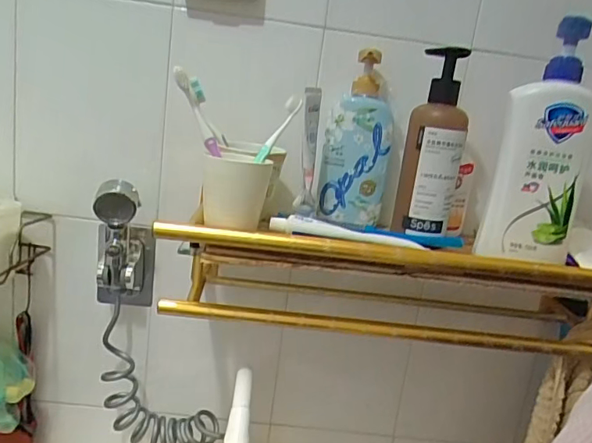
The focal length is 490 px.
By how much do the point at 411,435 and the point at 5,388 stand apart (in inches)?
24.18

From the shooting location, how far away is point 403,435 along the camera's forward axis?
0.80 metres

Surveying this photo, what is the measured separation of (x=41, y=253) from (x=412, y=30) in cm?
70.5

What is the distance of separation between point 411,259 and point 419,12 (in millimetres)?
515

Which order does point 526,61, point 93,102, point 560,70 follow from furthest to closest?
point 93,102 > point 526,61 > point 560,70

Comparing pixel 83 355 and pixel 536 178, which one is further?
pixel 83 355

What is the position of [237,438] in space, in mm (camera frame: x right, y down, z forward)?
(-66, 243, 546)

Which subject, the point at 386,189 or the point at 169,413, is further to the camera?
the point at 169,413

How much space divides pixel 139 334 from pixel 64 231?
19.2cm

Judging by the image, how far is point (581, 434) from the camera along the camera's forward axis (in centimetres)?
30.8

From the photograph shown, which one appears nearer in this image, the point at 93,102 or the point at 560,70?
the point at 560,70

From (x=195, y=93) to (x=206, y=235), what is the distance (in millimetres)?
193

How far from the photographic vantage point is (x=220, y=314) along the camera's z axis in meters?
0.58

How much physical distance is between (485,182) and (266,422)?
49.8cm

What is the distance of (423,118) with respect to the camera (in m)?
0.57

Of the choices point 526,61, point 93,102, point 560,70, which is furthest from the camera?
point 93,102

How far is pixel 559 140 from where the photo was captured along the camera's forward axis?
52.3cm

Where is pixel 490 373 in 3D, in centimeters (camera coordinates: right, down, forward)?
(32.0, 25.2, 80.7)

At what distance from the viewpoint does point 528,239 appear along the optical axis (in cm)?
54.3

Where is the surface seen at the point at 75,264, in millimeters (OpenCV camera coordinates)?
(-330, 65, 731)

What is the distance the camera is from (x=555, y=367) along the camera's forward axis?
24.77 inches

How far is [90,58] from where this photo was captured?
2.752 feet

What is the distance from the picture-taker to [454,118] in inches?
22.41
